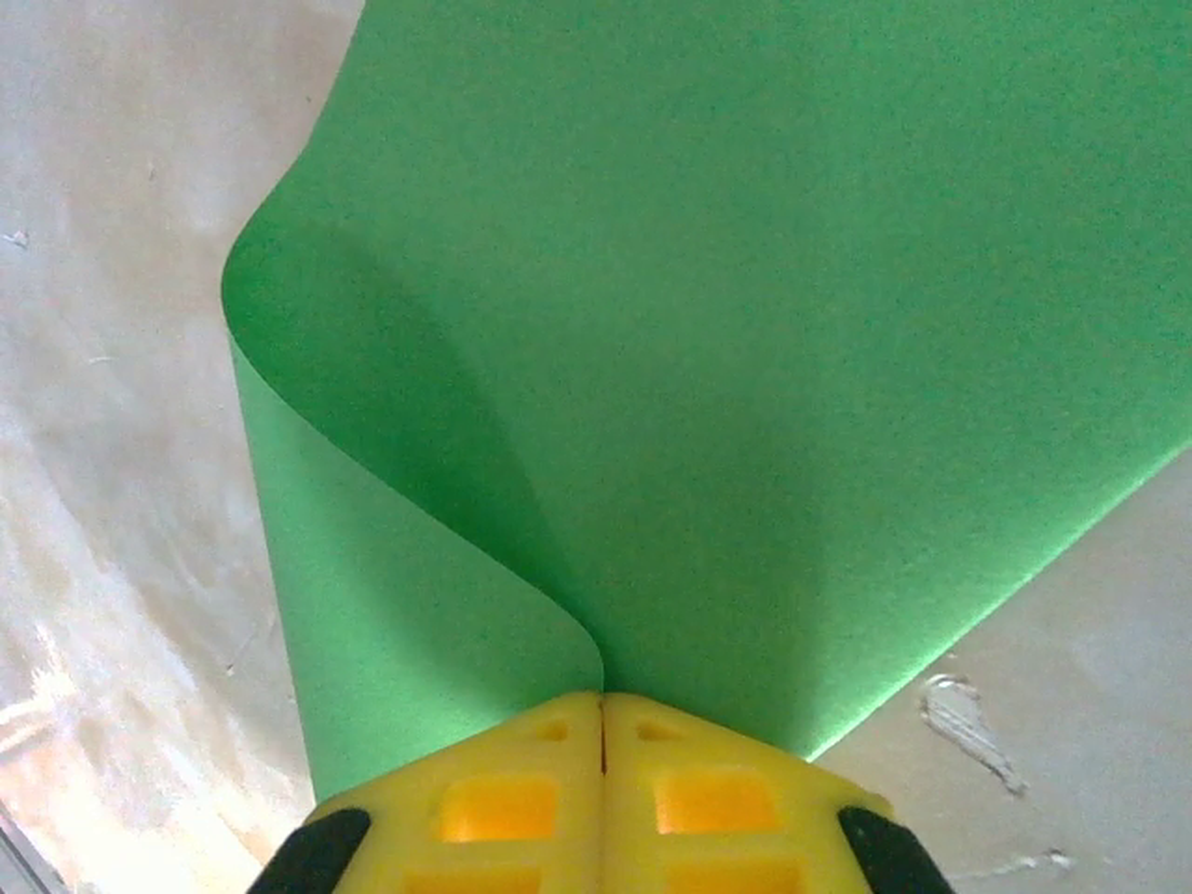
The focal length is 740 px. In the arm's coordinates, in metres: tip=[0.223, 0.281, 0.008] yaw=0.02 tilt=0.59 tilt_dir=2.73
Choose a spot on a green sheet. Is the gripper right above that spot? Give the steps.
Green sheet: pixel (697, 345)
Going straight down, the gripper lands at: (605, 727)
Offset right in the image ≈ 0.012 m
Offset up in the image ≈ 0.049 m
Image right, in the arm's axes = (cos(yaw), sin(yaw)) = (cos(0.02), sin(0.02)) = (1.000, 0.020)
Image up, in the arm's axes = (-sin(yaw), cos(yaw)) = (-0.020, 1.000)
Move = offset right × image right + offset up × image up = 0.012 × (1.000, 0.020) + 0.049 × (-0.020, 1.000) = (0.011, 0.049) m
Goal = tip + move = (0.223, 0.281) + (0.011, 0.049) = (0.234, 0.330) m
Distance to move = √(0.011² + 0.049²) = 0.050 m
Lined up (within 0.02 m)? 0.050 ≥ 0.02, so no
